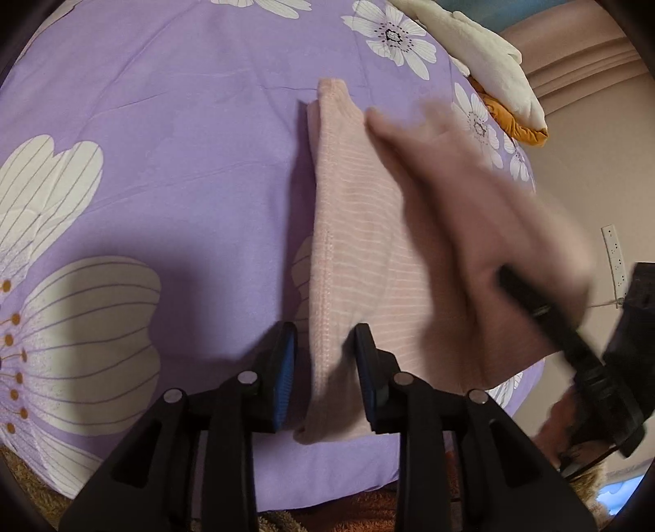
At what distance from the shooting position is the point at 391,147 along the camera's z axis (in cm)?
18.2

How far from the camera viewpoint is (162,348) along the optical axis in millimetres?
85

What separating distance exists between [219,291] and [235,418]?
63 millimetres

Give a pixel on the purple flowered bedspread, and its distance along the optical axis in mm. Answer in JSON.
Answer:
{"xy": [164, 143], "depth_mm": 102}

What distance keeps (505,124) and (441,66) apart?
1.060ft

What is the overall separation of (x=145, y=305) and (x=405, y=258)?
0.496ft

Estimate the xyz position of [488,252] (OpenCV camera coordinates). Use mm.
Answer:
(109, -10, 145)

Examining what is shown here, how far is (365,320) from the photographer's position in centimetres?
12.9

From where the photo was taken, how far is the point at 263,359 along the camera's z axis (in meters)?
0.089

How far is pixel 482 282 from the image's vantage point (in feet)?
0.493

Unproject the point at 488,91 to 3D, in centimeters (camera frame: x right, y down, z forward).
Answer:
(48.6, -53.0, 50.0)

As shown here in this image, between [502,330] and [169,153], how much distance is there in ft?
0.754

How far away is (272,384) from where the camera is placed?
7.5 centimetres

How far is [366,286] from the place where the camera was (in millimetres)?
131

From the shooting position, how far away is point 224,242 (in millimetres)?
114

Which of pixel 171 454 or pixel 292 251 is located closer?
pixel 171 454

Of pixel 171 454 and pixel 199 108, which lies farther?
pixel 199 108
